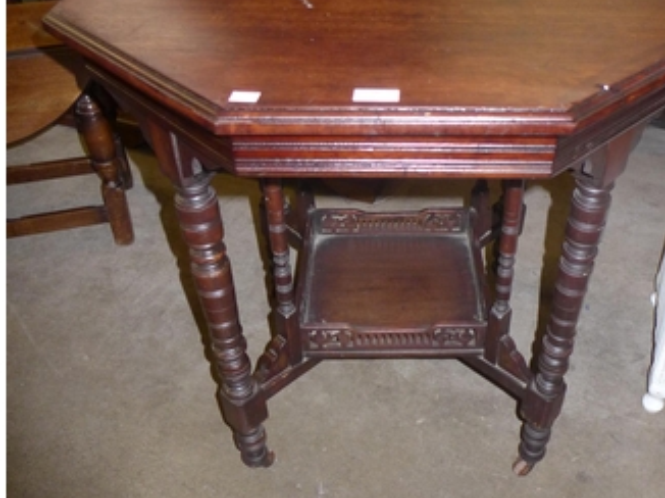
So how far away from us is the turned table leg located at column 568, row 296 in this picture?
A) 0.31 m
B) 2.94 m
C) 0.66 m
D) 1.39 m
D
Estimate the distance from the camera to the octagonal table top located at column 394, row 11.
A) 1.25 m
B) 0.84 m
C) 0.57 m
A
